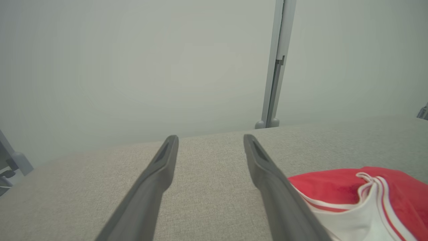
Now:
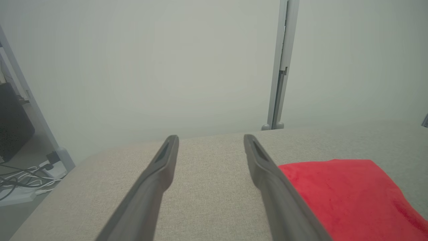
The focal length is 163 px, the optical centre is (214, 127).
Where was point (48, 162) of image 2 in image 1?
[9, 168]
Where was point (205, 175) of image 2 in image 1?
[190, 195]
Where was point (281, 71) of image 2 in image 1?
[277, 60]
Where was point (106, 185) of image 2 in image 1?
[47, 214]
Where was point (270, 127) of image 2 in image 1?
[264, 124]
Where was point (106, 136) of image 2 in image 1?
[72, 137]
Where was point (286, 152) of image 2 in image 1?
[296, 158]
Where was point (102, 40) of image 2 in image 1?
[59, 17]
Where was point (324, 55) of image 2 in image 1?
[324, 43]
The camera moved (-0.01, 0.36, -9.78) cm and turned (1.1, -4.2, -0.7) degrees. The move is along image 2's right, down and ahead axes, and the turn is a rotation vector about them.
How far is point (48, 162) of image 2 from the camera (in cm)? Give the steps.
Same point in image 1: (9, 168)
Lens distortion: too large to triangulate
Depth by eye ~ 90.6 cm
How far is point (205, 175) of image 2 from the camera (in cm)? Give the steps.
Same point in image 1: (190, 195)
Lens distortion: small
With the camera's turn undone = (190, 195) rotated by (-1.1, 4.2, 0.7) degrees = (201, 198)
Shift in y = 198 - 175 = 23 px
Pixels from centre = 198 - 127 = 71 px
Depth = (focal length * move down - pixels from centre * move ahead) / shift = (163 * 0.36 - 71 * (-9.78)) / 23 = (58.68 - (-694.38)) / 23 = 753.06 / 23 = 32.7 cm
